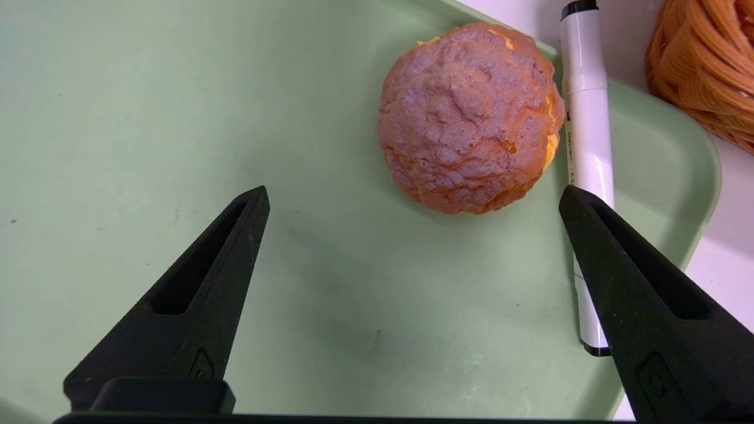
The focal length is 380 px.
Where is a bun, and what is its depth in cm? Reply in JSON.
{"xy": [468, 118], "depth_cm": 12.2}
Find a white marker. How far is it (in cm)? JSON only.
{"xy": [586, 148], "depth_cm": 15.8}
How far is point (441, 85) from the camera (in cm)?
12.2
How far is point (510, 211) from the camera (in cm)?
18.0
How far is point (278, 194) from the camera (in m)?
0.181
